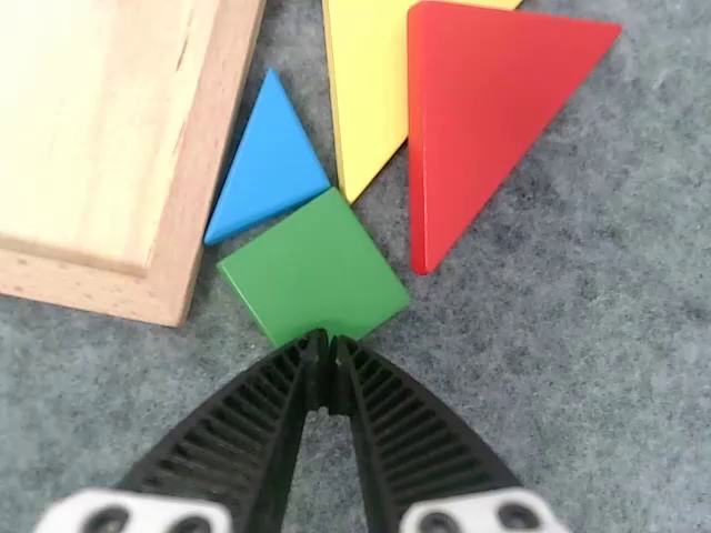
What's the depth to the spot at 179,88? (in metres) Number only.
0.129
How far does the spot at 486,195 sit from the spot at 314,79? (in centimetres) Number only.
5.6
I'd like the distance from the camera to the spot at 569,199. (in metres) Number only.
0.151
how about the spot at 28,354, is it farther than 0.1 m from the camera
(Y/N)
Y
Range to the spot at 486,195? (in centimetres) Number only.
13.3
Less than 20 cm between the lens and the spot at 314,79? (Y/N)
Y
